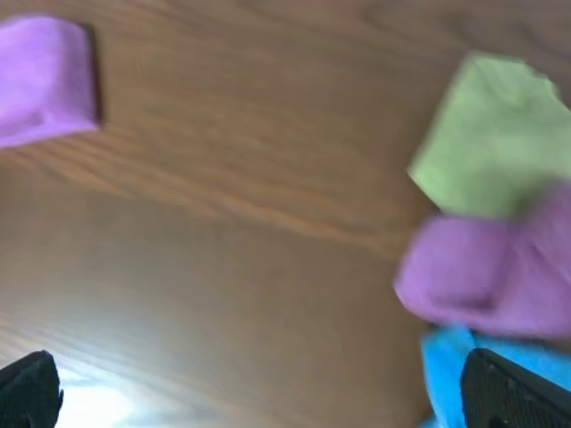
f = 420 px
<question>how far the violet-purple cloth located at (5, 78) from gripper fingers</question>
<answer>424 millimetres.</answer>
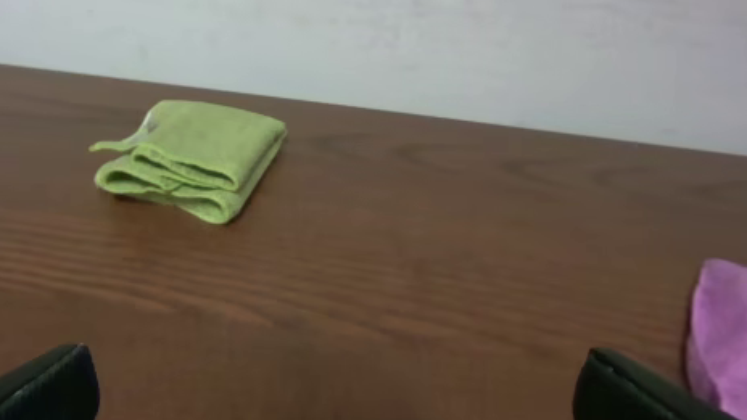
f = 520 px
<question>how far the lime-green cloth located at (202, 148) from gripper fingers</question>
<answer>350 millimetres.</answer>
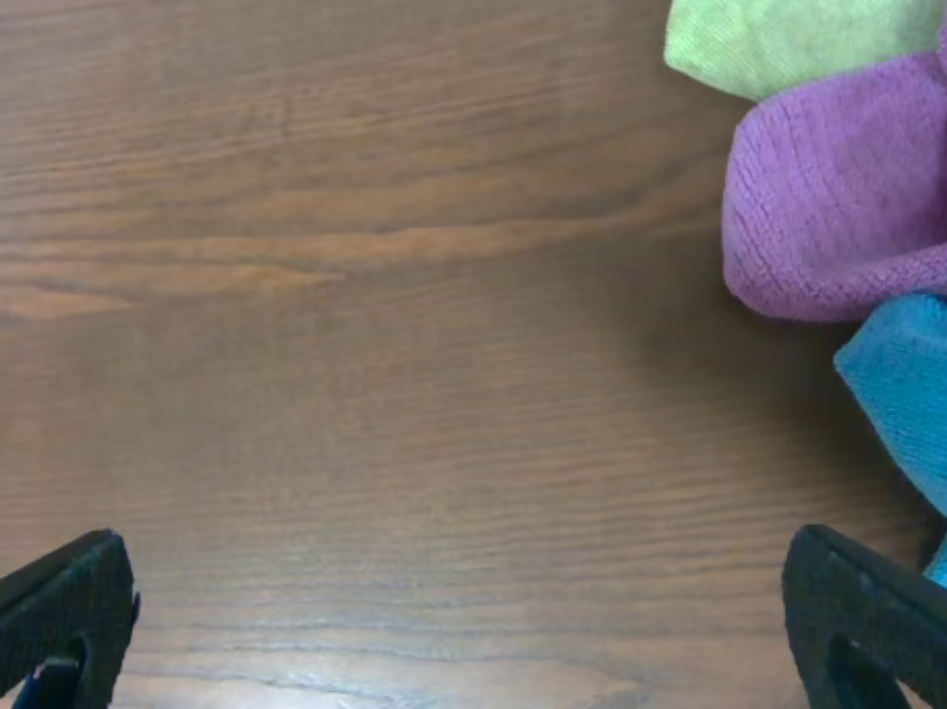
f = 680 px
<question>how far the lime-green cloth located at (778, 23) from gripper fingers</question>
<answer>293 millimetres.</answer>
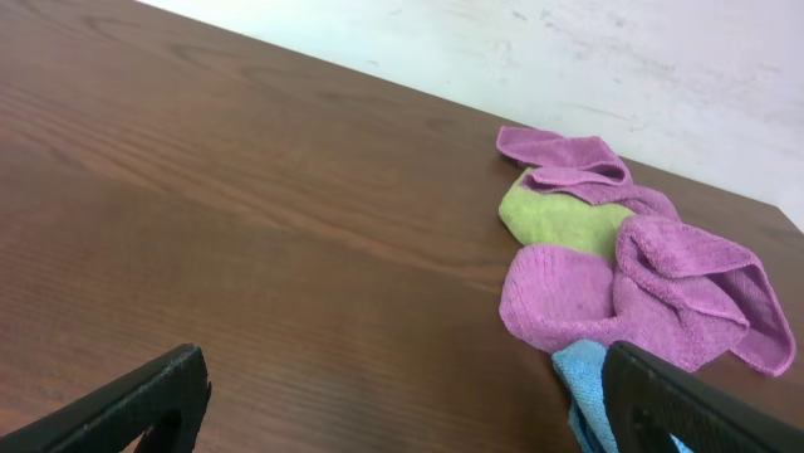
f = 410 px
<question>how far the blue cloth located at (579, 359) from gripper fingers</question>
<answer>189 millimetres.</answer>
